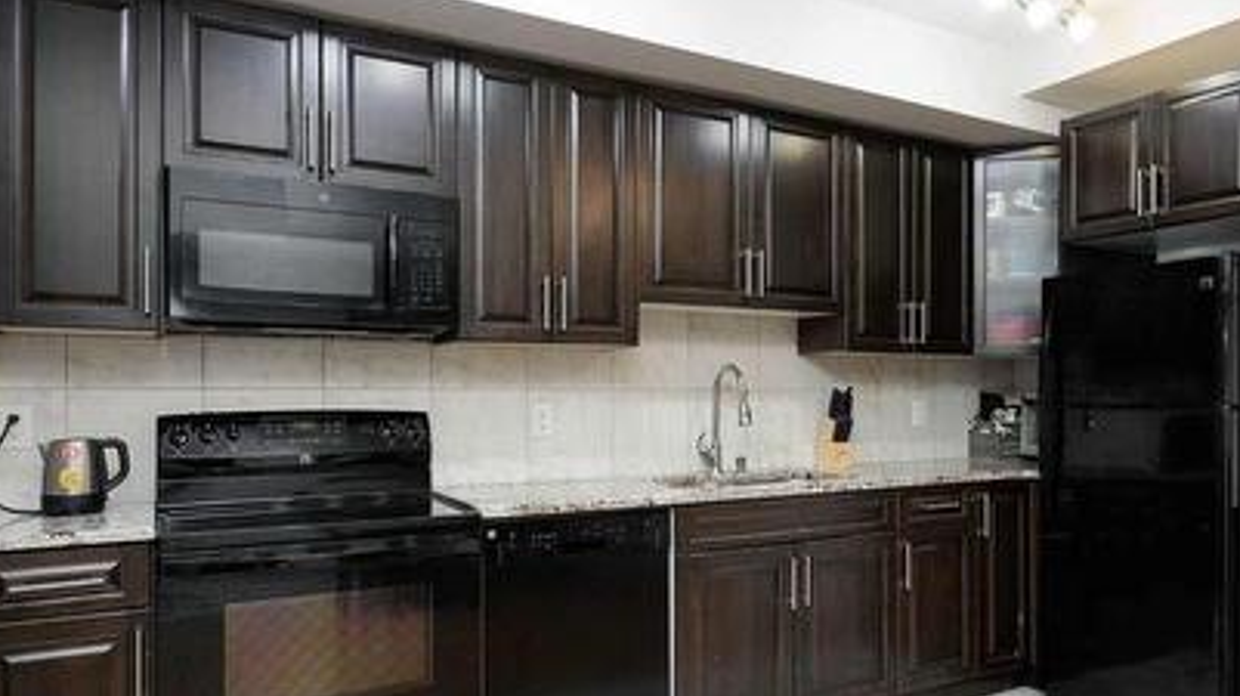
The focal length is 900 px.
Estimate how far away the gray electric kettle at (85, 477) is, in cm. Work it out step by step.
Edge pixels: (41, 472), (130, 472)
Actual size ≈ 21.9 cm
Apparent size = 130 − 41 = 89 px
Depth = focal length × actual size ÷ apparent size = 900 × 21.9 ÷ 89 = 221.5 cm
